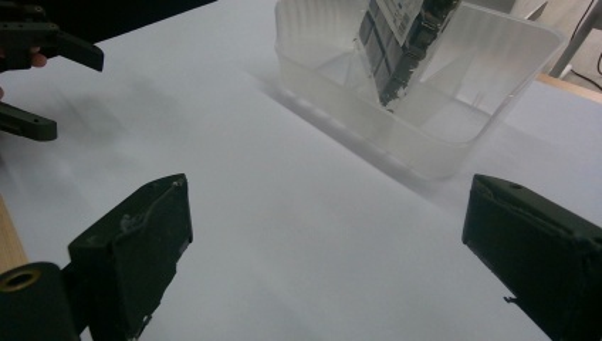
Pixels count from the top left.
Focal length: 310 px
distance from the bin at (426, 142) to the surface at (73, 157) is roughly 330 millimeters
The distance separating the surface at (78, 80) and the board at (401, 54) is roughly 388 millimeters.
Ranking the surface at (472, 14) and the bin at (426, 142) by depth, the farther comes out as the surface at (472, 14).
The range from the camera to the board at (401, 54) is 263 millimeters.
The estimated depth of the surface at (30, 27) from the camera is 270 millimeters.
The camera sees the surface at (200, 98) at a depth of 360 millimeters.
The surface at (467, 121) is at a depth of 321 millimeters.
